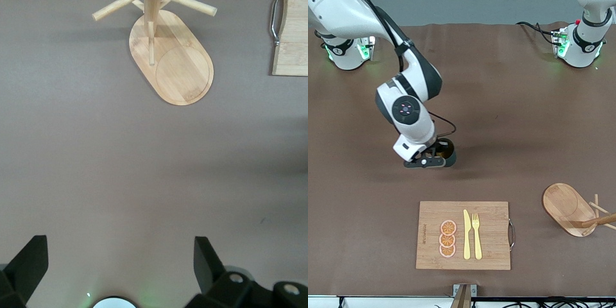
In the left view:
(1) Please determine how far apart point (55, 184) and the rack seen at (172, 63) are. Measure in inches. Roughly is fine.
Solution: Between point (55, 184) and the rack seen at (172, 63), the distance is 16 inches.
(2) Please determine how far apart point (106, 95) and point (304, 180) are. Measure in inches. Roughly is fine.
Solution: Between point (106, 95) and point (304, 180), the distance is 21 inches.
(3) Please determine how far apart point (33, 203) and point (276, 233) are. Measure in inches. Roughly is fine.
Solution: Between point (33, 203) and point (276, 233), the distance is 25 inches.
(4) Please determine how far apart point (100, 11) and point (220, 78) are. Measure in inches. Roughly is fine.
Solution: Between point (100, 11) and point (220, 78), the distance is 14 inches.
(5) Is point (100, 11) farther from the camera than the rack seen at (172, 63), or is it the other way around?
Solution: In this photo, of point (100, 11) and the rack seen at (172, 63), the more distant one is the rack seen at (172, 63).
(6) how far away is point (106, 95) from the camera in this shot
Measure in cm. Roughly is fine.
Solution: Point (106, 95) has a depth from the camera of 57 centimeters.
